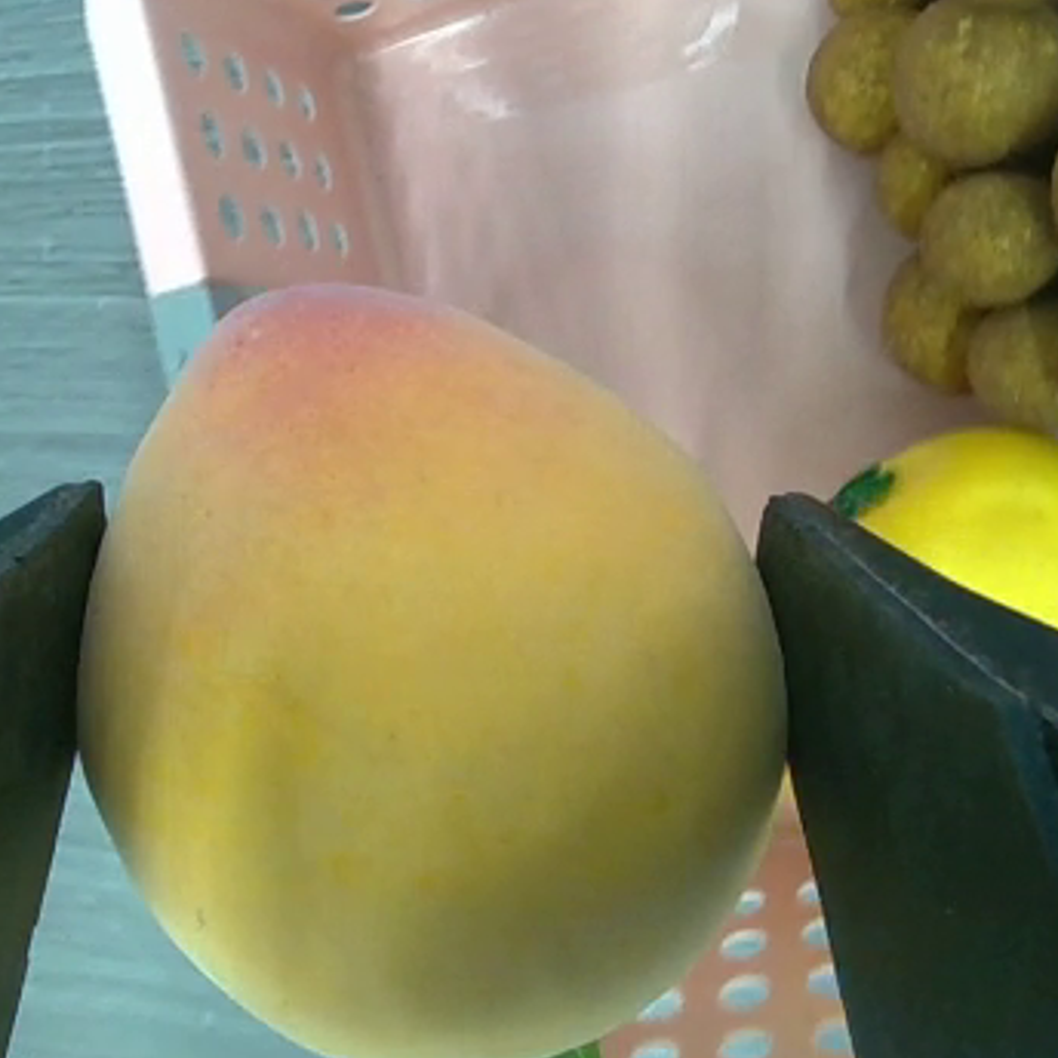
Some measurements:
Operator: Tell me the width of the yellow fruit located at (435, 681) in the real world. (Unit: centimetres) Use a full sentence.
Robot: Measured across, the yellow fruit located at (435, 681) comes to 7.4 cm.
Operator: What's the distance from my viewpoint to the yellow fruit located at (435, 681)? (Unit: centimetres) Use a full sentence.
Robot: The yellow fruit located at (435, 681) is at a depth of 10.6 cm.
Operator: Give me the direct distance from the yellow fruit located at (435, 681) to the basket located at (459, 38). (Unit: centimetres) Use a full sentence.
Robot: The estimated distance from the basket located at (459, 38) to the yellow fruit located at (435, 681) is 18.5 cm.
